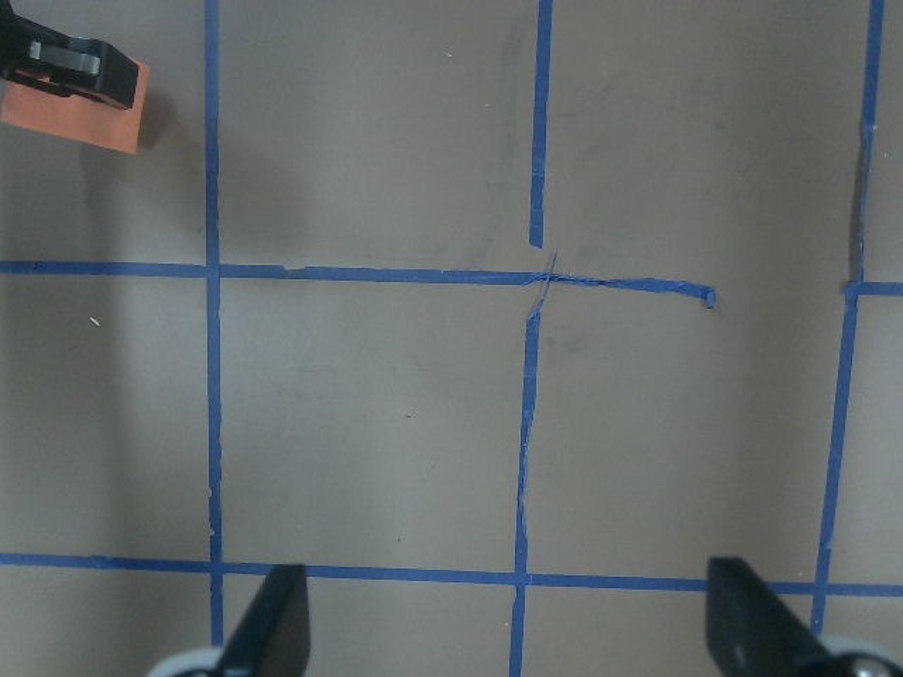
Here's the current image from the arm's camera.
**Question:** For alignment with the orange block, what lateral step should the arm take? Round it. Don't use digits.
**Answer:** ten inches to the left

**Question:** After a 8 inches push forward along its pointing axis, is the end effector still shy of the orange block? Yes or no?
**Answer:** yes

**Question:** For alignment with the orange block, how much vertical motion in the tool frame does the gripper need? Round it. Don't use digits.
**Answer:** seven inches up

